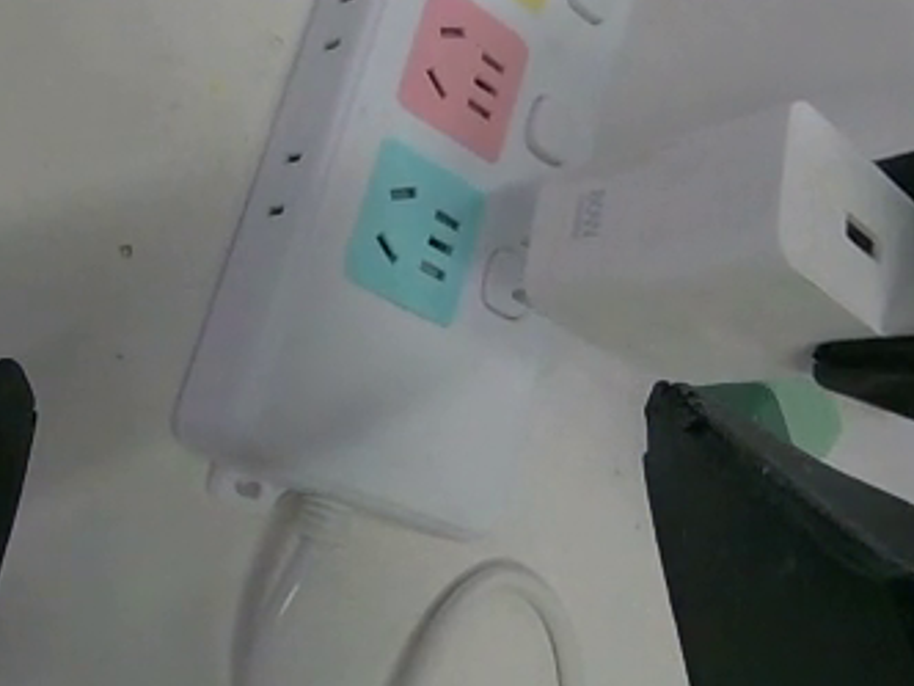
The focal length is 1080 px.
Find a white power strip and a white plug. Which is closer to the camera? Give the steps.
White power strip: pixel (364, 370), depth ≈ 23.5 cm
White plug: pixel (739, 252), depth ≈ 17.4 cm
Depths: 17.4 < 23.5
Closer to the camera: white plug
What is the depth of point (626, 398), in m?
0.33
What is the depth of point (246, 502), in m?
0.25
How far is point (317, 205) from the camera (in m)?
0.23
